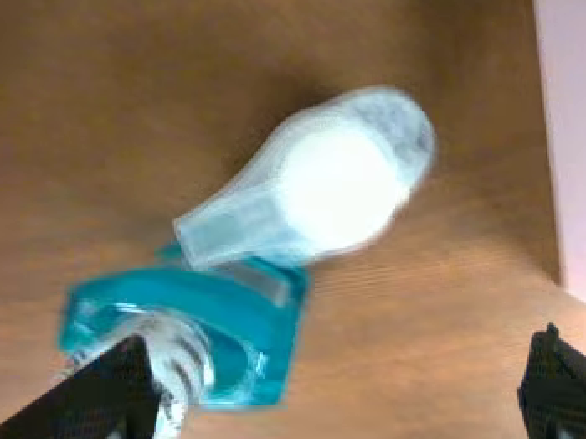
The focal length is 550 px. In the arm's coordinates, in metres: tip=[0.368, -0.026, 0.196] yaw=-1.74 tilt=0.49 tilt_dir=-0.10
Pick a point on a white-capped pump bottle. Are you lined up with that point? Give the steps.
White-capped pump bottle: pixel (332, 178)
Where the gripper would land: (353, 244)
Gap right in the image ≈ -0.003 m
Gap up in the image ≈ 0.034 m
Image right, in the arm's axes = (cos(yaw), sin(yaw)) = (cos(-1.74), sin(-1.74)) = (-0.168, -0.986)
Image up, in the arm's axes = (-sin(yaw), cos(yaw)) = (0.986, -0.168)
Move = gap right × image right + gap up × image up = -0.003 × (-0.168, -0.986) + 0.034 × (0.986, -0.168) = (0.034, -0.003) m
Goal = tip + move = (0.368, -0.026) + (0.034, -0.003) = (0.402, -0.029) m
Distance to move = √(0.034² + (-0.003)²) = 0.034 m
Lined up (within 0.02 m)? 0.034 ≥ 0.02, so no
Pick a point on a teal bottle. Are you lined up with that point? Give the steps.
Teal bottle: pixel (216, 330)
Where the gripper would land: (353, 244)
Gap right in the image ≈ -0.039 m
Gap up in the image ≈ -0.013 m
Image right, in the arm's axes = (cos(yaw), sin(yaw)) = (cos(-1.74), sin(-1.74)) = (-0.168, -0.986)
Image up, in the arm's axes = (-sin(yaw), cos(yaw)) = (0.986, -0.168)
Move = gap right × image right + gap up × image up = -0.039 × (-0.168, -0.986) + (-0.013) × (0.986, -0.168) = (-0.006, 0.041) m
Goal = tip + move = (0.368, -0.026) + (-0.006, 0.041) = (0.362, 0.015) m
Distance to move = √((-0.006)² + 0.041²) = 0.041 m
Lined up (within 0.02 m)? 0.041 ≥ 0.02, so no
